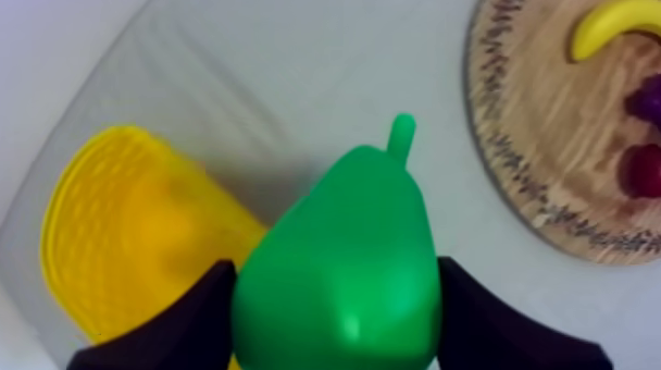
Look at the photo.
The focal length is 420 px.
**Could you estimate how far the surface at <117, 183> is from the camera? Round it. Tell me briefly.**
The surface at <117, 183> is at a depth of 37 centimeters.

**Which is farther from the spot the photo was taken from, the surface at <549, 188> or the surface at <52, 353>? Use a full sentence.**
Checking the surface at <549, 188> against the surface at <52, 353>, the farther from the camera turns out to be the surface at <52, 353>.

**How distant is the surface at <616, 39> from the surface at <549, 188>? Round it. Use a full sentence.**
Between the surface at <549, 188> and the surface at <616, 39>, the distance is 17 centimeters.

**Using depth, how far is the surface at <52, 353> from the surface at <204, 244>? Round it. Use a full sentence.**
The direct distance between the surface at <52, 353> and the surface at <204, 244> works out to 33 centimeters.

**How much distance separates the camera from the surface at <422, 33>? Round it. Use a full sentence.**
Seen from the camera, the surface at <422, 33> lies at a depth of 36 centimeters.

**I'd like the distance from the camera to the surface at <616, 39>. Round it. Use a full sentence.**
Seen from the camera, the surface at <616, 39> lies at a depth of 32 centimeters.

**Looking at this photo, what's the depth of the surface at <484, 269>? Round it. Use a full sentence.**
From the lens, the surface at <484, 269> is about 37 centimeters away.

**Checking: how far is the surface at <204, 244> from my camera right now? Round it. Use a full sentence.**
From the lens, the surface at <204, 244> is about 40 centimeters away.

